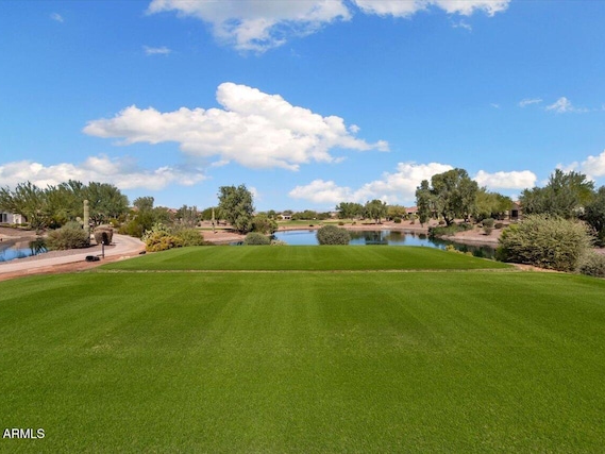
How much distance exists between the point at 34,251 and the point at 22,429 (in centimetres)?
4150

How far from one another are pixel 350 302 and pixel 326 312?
1269 mm

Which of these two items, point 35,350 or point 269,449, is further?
point 35,350

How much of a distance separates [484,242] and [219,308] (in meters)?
53.2

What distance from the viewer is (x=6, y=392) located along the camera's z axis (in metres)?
5.32

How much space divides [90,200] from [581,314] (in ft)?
301

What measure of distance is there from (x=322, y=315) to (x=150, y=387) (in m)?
4.73

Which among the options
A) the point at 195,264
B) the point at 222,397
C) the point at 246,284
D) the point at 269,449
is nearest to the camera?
the point at 269,449

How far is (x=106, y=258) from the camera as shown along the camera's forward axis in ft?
79.4

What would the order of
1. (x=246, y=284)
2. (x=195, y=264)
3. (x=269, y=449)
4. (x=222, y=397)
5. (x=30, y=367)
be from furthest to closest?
(x=195, y=264), (x=246, y=284), (x=30, y=367), (x=222, y=397), (x=269, y=449)

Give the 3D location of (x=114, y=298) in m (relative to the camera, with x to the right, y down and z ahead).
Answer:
(-6.12, 2.33, 11.02)

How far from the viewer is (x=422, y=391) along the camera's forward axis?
17.2 ft

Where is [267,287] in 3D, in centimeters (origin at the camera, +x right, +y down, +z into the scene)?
(-130, 227, 1249)

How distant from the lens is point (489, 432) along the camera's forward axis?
4.31 metres

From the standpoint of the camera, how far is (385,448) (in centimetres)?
409

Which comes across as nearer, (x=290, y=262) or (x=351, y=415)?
(x=351, y=415)

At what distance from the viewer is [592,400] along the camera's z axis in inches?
193

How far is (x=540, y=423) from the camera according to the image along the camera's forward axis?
4446 mm

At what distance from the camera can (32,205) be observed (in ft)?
222

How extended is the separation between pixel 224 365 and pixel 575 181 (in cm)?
7240

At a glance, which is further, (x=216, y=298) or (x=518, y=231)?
(x=518, y=231)

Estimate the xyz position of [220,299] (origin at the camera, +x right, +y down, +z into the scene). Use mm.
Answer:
(-2635, 2344, 10853)

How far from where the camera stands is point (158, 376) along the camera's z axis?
5.81m
